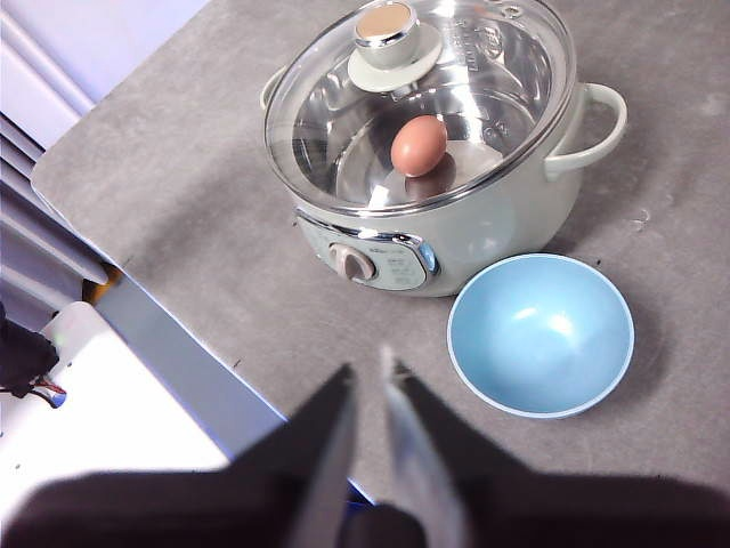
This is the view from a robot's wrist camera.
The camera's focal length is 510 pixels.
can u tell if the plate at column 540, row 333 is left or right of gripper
Right
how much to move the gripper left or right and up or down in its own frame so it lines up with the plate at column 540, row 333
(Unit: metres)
Right by 0.127 metres, down by 0.114 metres
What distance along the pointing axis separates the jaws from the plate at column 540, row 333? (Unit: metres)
0.235 metres
